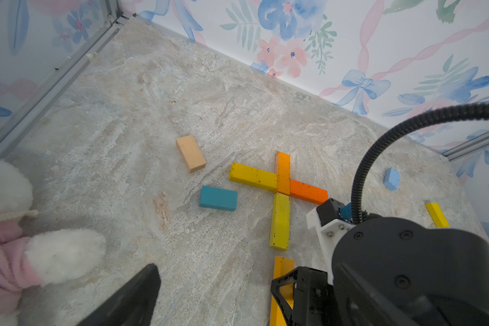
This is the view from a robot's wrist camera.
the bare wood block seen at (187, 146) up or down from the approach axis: Down
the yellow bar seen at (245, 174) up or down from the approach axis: Down
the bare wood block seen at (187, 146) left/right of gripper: Left
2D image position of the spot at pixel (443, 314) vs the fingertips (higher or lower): Lower
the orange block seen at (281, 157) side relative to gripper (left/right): Right
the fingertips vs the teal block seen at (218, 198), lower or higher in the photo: Lower
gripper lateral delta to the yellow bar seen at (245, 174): Left: 5 mm
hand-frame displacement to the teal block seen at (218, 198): Left: 48 mm; down: 87 mm; forward: 176 mm
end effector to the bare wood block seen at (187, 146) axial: 231 mm
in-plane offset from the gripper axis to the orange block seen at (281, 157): Right: 69 mm; down: 68 mm
